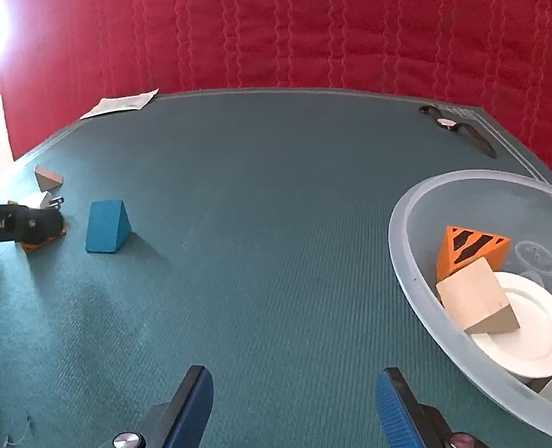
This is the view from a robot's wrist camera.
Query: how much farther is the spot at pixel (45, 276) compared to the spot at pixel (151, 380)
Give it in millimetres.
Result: Roughly 66 mm farther from the camera.
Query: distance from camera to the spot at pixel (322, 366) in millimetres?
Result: Around 143 mm.
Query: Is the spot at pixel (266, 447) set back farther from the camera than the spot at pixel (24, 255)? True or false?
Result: false
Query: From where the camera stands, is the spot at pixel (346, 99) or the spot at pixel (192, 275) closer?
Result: The spot at pixel (192, 275) sits closer.
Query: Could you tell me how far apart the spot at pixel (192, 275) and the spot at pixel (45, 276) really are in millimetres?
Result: I get 114 mm.
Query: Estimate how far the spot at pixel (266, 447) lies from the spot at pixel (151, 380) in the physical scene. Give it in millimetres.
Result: 61 mm
